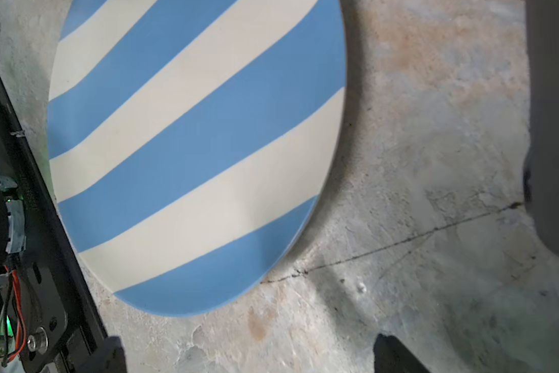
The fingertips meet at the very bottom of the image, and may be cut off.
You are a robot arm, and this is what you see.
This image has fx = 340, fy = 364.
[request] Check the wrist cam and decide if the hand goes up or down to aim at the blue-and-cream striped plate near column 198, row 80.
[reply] Up
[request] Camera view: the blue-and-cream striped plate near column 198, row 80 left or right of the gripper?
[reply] Left
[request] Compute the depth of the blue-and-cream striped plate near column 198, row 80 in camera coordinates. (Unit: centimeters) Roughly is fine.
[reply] 17cm
